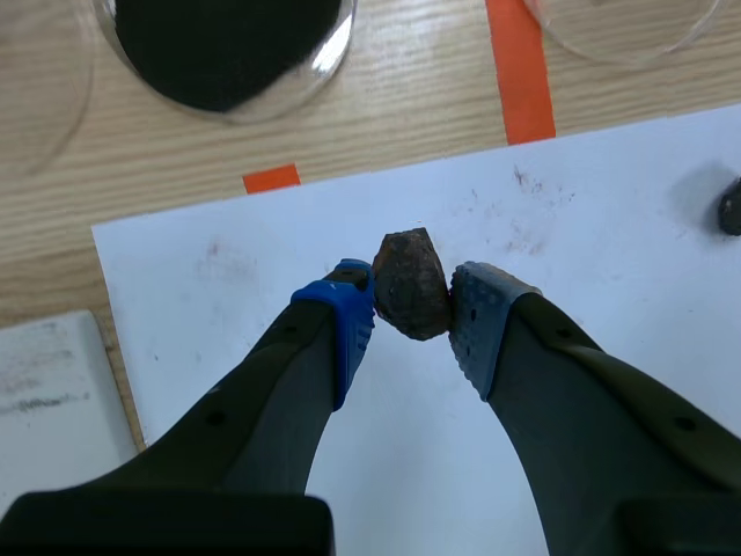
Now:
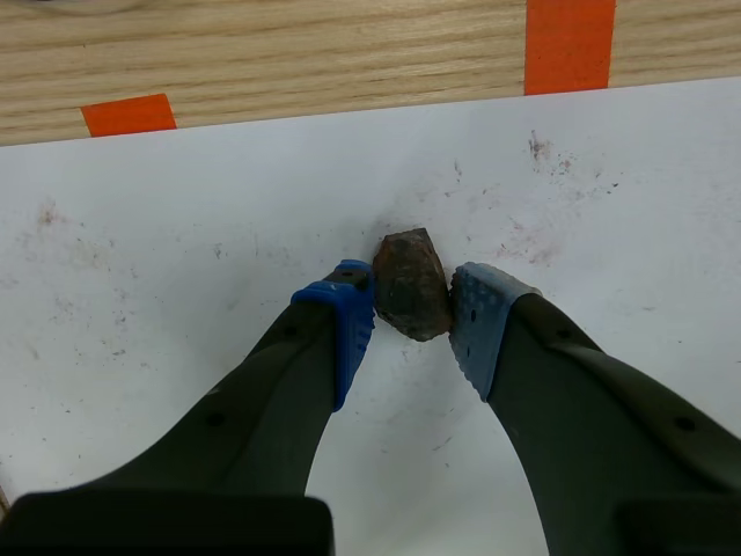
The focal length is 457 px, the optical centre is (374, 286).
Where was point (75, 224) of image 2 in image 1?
[232, 250]
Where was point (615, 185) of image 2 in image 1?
[573, 195]
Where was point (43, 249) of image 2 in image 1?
[209, 270]
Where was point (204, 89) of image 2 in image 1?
[317, 159]
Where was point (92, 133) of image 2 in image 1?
[248, 192]
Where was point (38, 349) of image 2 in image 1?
[197, 346]
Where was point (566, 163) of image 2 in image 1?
[539, 184]
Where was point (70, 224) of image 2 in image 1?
[228, 251]
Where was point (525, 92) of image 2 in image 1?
[508, 144]
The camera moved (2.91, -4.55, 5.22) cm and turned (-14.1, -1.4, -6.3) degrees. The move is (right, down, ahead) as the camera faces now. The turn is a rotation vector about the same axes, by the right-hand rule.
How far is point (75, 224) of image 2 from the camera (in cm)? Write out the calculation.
Same point in image 1: (232, 250)
Lens distortion: small
With the camera's turn undone = (232, 250) rotated by (14.1, 1.4, 6.3) degrees = (248, 117)
Parallax in x = 248 - 75 = 173 px
Pixels from centre = 248 - 374 = -126 px
Depth = (focal length * move right - pixels from centre * move ahead) / parallax = (457 * 2.91 - (-126) * 5.22) / 173 = (1329.87 - (-657.72)) / 173 = 1987.59 / 173 = 11.5 cm
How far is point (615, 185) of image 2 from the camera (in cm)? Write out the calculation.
Same point in image 1: (573, 195)
Lens distortion: small
With the camera's turn undone = (573, 195) rotated by (14.1, 1.4, 6.3) degrees = (619, 94)
Parallax in y = 94 - 185 = -91 px
Pixels from centre = 94 - 286 = -192 px
Depth = (focal length * move down - pixels from centre * move ahead) / parallax = (457 * (-4.55) - (-192) * 5.22) / (-91) = (-2079.35 - (-1002.24)) / (-91) = -1077.11 / (-91) = 11.8 cm
